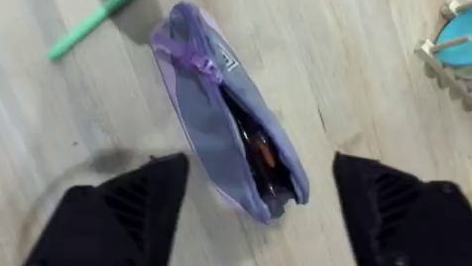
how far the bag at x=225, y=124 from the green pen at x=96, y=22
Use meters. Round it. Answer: 0.17 m
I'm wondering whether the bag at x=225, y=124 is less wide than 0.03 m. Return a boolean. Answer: false
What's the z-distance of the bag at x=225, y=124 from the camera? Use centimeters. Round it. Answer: 30 cm
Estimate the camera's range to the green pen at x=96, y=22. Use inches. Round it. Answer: 14 in
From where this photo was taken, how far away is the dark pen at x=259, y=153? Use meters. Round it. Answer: 0.37 m
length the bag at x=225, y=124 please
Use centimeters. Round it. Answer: 22 cm
